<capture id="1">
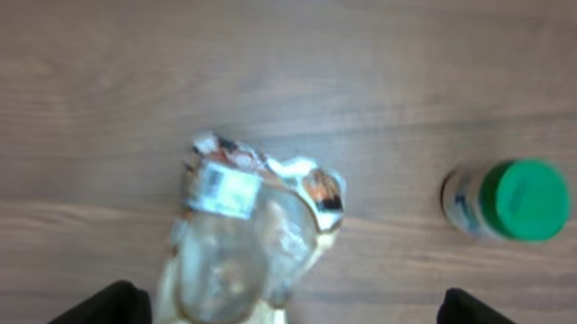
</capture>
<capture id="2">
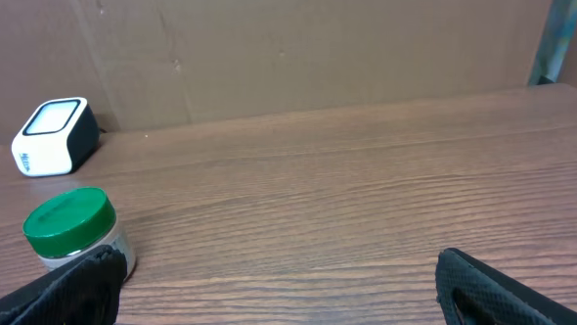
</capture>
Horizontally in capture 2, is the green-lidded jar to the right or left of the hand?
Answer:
Left
